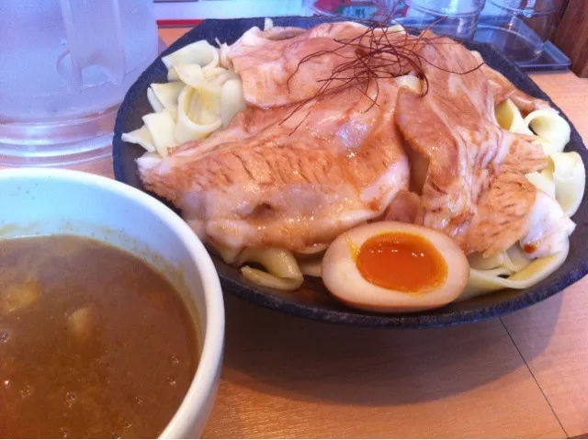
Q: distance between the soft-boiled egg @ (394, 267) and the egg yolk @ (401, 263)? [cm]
0.4 cm

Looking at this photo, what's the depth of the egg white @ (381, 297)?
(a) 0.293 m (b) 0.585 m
a

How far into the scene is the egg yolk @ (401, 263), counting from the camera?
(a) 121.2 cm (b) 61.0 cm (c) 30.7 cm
c

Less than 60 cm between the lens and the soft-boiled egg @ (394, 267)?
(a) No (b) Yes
b

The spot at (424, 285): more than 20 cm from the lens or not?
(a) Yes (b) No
a

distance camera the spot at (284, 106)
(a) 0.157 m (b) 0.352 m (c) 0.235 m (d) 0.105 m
b

